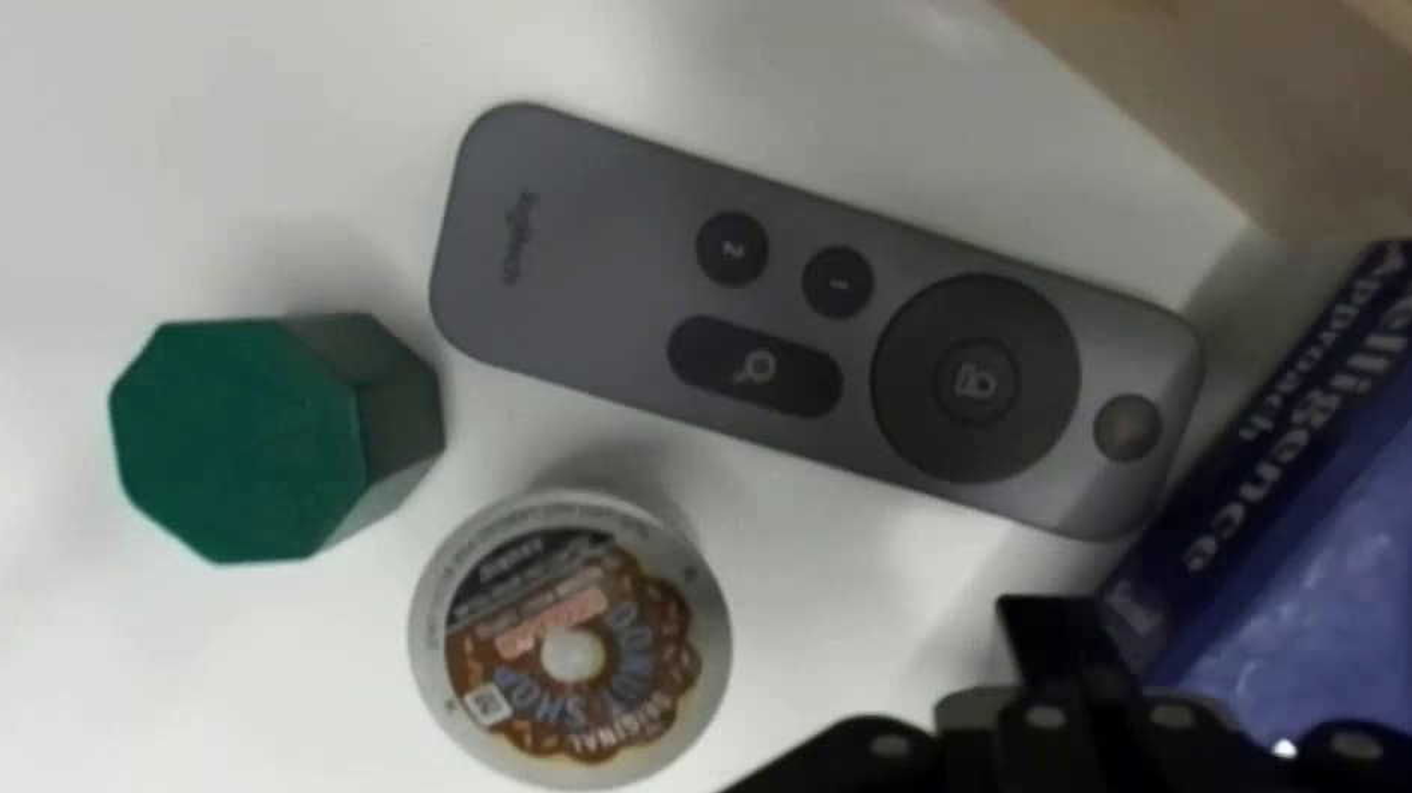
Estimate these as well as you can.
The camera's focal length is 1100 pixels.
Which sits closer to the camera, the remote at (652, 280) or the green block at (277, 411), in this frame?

the green block

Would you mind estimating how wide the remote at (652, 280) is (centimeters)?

4.6 cm

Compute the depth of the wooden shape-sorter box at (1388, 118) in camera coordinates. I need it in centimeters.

13.8 cm

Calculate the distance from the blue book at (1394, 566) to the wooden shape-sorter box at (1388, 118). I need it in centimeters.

7.3 cm

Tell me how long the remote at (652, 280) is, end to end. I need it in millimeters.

141 mm

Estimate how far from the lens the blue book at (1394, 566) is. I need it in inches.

7.1 in

